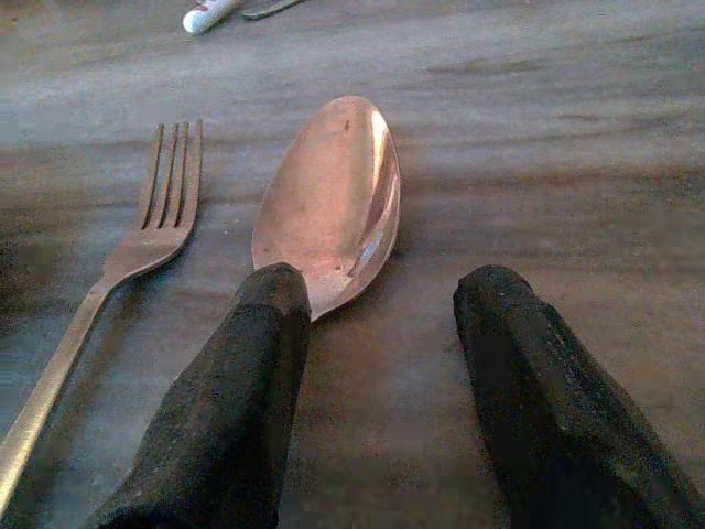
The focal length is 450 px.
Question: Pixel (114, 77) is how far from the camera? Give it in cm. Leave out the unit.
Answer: 22.5

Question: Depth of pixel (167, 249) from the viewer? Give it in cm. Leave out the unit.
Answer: 12.6

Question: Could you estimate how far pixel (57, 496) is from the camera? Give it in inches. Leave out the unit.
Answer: 3.4

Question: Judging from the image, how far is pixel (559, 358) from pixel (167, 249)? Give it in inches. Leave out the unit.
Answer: 4.1

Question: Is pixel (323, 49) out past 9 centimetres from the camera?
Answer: yes

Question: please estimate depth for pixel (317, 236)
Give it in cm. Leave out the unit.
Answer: 12.3

